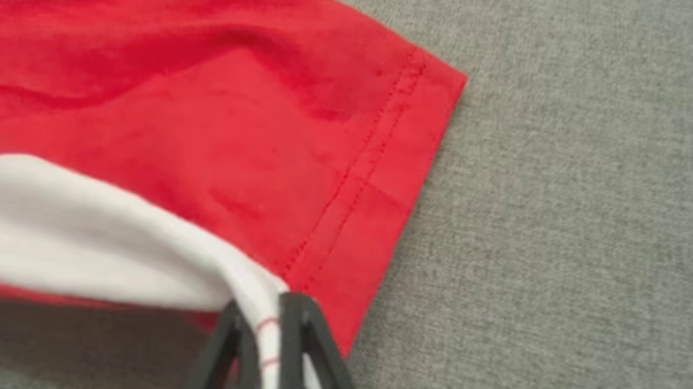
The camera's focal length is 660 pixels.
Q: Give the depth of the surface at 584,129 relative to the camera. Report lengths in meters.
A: The camera is 0.189 meters from the surface at 584,129.
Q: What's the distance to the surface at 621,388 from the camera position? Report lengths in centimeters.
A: Close to 14.2 centimeters.
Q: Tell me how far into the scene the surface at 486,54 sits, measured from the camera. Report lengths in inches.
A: It's roughly 8.3 inches from the lens.
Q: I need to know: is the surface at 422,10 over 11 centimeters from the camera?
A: Yes
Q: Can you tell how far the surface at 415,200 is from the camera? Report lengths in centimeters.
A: It's 16.4 centimeters away.
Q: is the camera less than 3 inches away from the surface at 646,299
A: No
